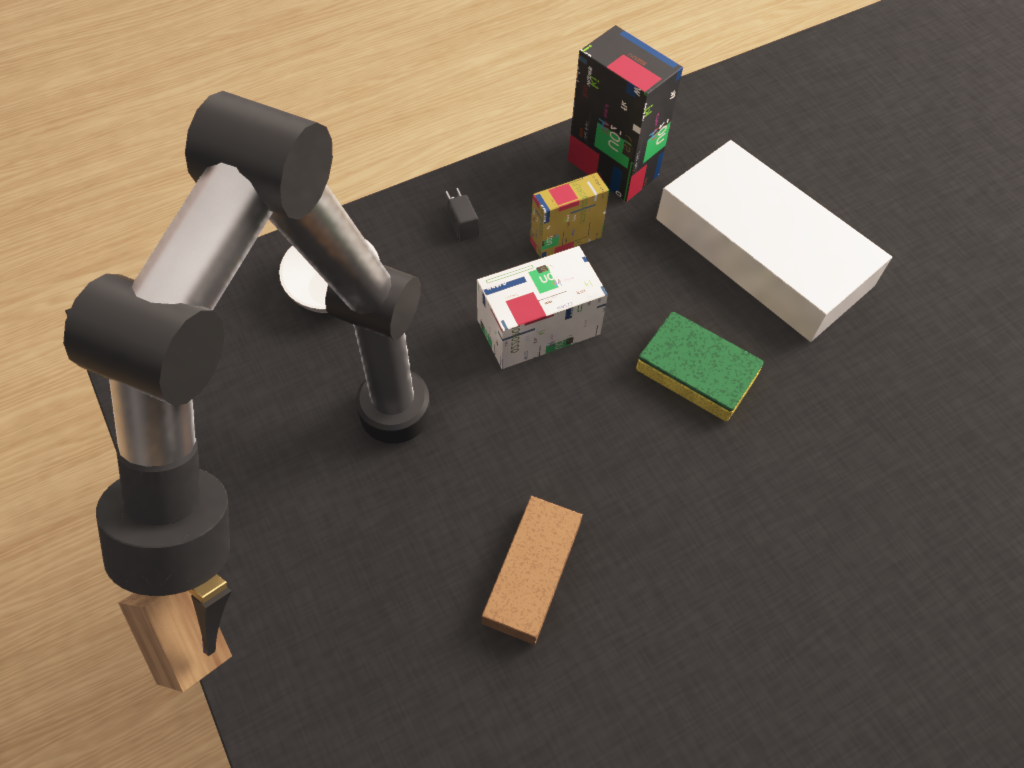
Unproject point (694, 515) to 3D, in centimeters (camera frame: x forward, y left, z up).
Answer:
(84.3, -17.1, -12.3)

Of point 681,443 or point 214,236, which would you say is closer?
point 214,236

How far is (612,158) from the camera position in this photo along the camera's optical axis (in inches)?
39.64

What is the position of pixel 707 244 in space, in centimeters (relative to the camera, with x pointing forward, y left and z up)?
(98.2, -21.3, 15.2)

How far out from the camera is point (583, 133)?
1.016 m

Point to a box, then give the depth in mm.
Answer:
(540, 306), 874 mm

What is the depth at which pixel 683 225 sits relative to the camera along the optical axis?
99.5cm

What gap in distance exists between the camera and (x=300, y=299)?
0.940 meters

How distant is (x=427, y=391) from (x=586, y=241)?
0.889 ft

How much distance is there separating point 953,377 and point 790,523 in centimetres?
25.3

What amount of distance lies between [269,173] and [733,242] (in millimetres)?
603

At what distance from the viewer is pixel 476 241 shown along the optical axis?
1.005m

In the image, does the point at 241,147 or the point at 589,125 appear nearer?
the point at 241,147

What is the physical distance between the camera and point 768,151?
1.086 meters

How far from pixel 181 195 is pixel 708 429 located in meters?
1.753

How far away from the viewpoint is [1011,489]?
864 millimetres

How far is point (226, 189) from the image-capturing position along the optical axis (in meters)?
0.466

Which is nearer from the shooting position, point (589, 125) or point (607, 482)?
point (607, 482)
